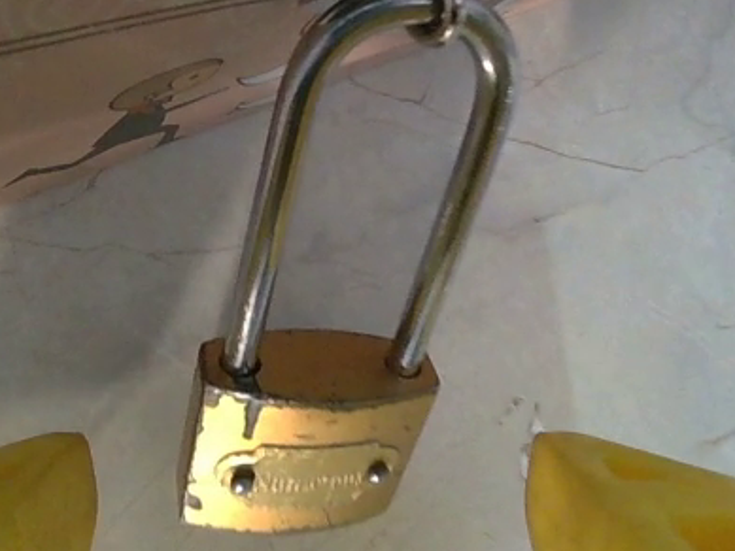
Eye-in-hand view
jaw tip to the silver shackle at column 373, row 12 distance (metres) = 0.058
